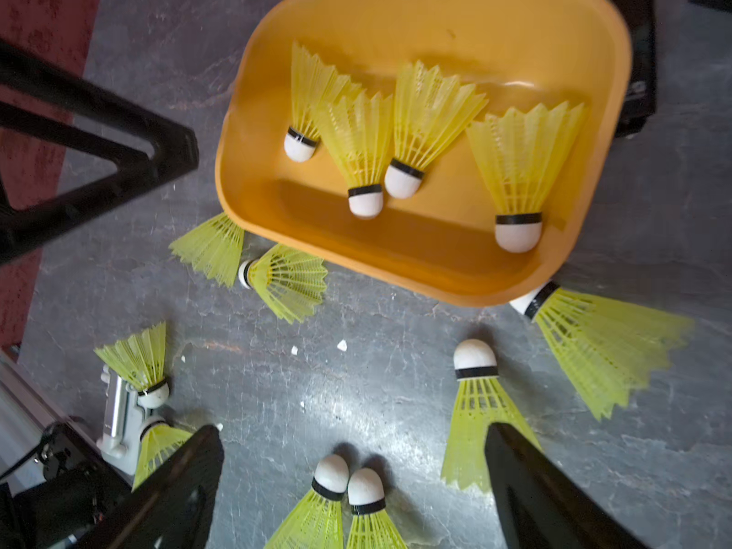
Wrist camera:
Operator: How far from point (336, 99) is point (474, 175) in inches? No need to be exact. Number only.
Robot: 5
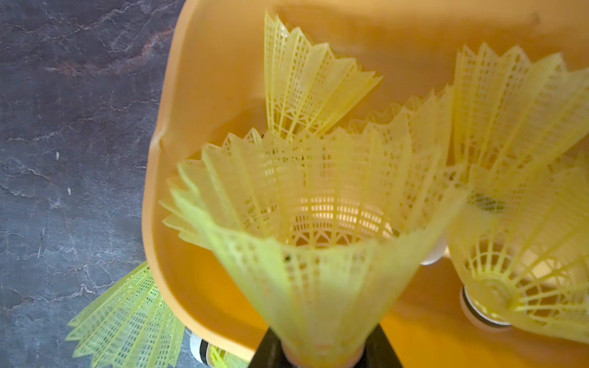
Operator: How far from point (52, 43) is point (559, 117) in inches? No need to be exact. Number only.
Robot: 13
